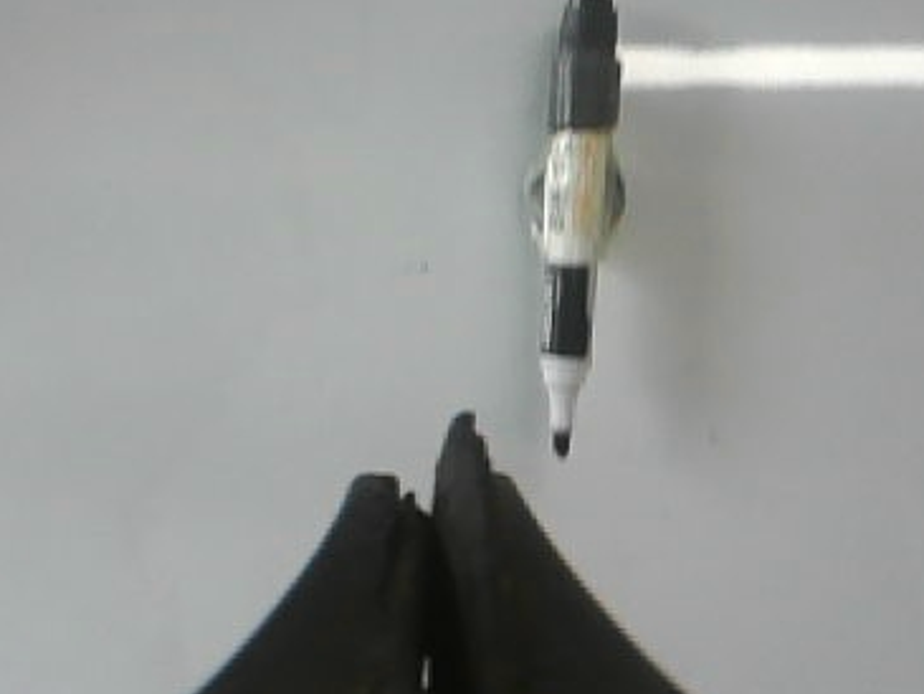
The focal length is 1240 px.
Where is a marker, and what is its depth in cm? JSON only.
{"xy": [583, 102], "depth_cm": 34.9}
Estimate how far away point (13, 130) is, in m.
0.383
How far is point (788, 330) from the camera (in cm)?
37.7
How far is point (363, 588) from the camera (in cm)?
9.9
